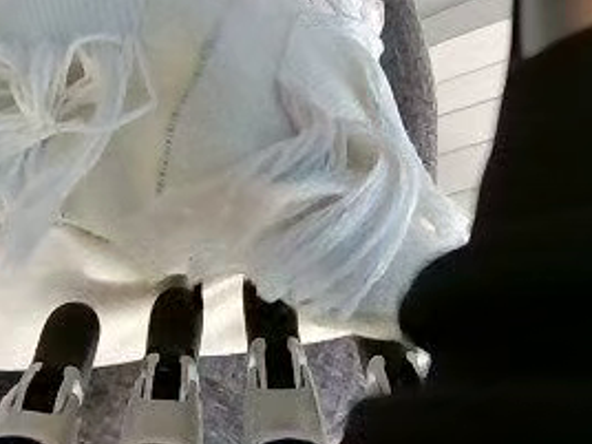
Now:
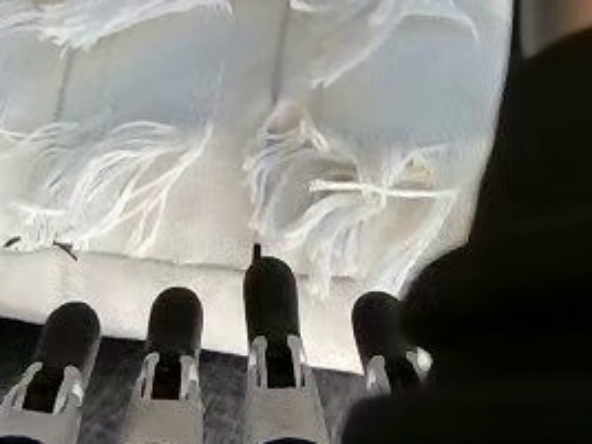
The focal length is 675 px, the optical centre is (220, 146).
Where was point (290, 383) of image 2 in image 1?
on the gripper
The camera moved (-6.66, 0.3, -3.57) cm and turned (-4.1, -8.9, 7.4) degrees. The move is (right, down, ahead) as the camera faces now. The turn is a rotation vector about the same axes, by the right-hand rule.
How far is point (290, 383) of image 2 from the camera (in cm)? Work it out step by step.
Match in image 1: it moves with the camera, so can't triangulate
Estimated depth ~ 11.6 cm
